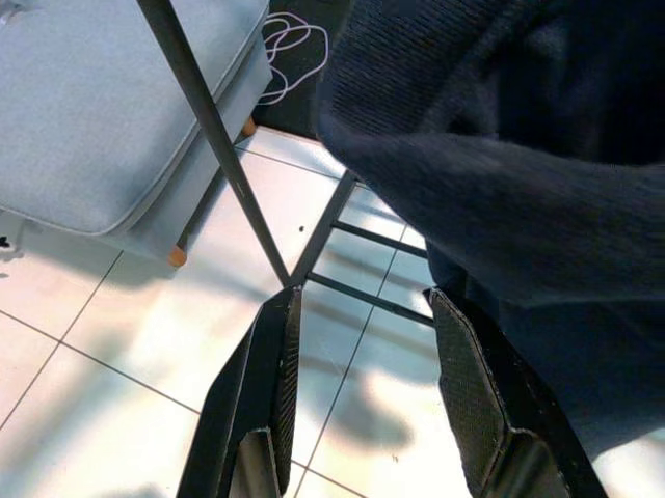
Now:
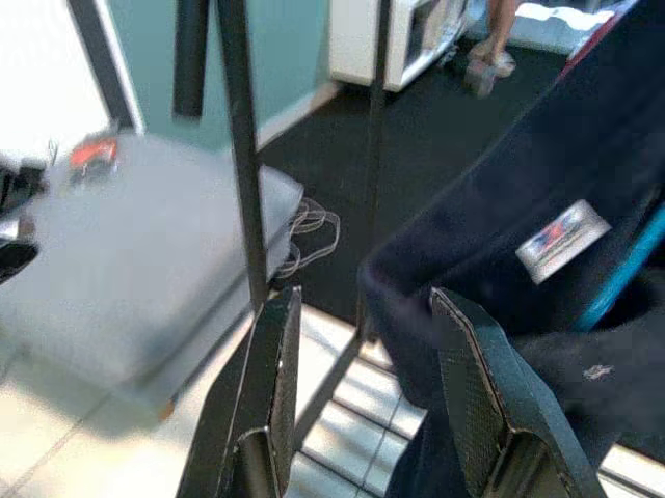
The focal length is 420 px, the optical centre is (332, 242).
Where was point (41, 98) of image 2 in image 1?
out of view
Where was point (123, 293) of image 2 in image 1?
[84, 140]
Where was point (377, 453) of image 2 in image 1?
[389, 270]
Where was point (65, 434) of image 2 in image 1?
[91, 289]
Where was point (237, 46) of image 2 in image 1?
out of view
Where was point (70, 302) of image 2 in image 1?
[30, 158]
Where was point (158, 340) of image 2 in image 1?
[135, 185]
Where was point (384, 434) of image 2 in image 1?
[396, 252]
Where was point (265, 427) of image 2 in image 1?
on the gripper
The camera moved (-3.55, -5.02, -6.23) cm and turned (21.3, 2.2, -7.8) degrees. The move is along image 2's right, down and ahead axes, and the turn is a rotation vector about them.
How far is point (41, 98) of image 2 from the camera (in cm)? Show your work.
In image 1: out of view, so can't triangulate
Estimated depth ≈ 97.3 cm
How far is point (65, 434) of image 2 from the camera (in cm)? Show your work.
In image 1: (91, 289)
Lens distortion: small
Corrected for the turn = (91, 289) rotated by (-21.3, -2.2, 7.8) degrees = (25, 424)
Shift in x = 25 - 65 = -40 px
Pixels from centre = 25 - 332 = -307 px
Depth = (focal length · move right - pixels from centre · move ahead) / shift = (420 · (-3.55) - (-307) · (-6.23)) / (-40) = (-1491 - 1912.61) / (-40) = -3403.61 / (-40) = 85.1 cm
